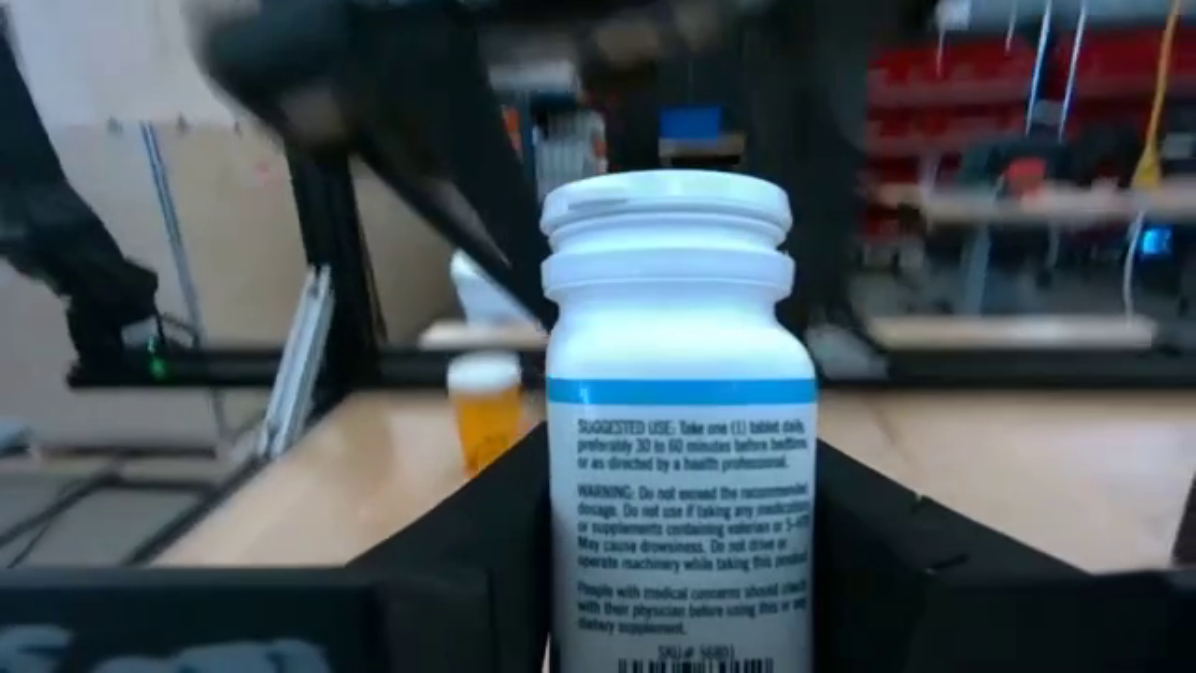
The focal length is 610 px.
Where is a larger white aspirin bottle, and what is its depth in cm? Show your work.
Pixel: (683, 391)
Edge pixels: (549, 426), (813, 419)
Size in the image = √((813 - 549)² + (426 - 419)²) = 264 px
True size ≈ 3.5 cm
Depth = focal length × true size / size in the image = 610 × 3.5 / 264 = 8.1 cm
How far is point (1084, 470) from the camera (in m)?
0.36
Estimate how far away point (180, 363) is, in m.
0.56
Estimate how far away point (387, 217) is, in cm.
315.2
